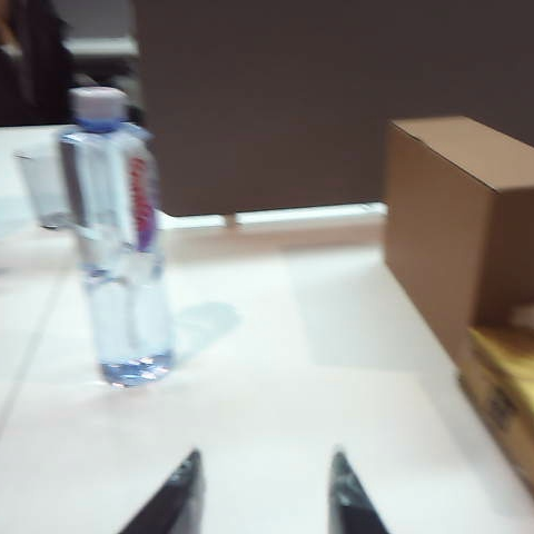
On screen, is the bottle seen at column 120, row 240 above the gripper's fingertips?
Yes.
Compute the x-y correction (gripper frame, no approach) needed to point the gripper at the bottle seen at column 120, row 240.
Go 0.136 meters to the left and 0.081 meters down.
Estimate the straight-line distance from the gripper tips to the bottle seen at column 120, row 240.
I'd put it at 0.309 meters.
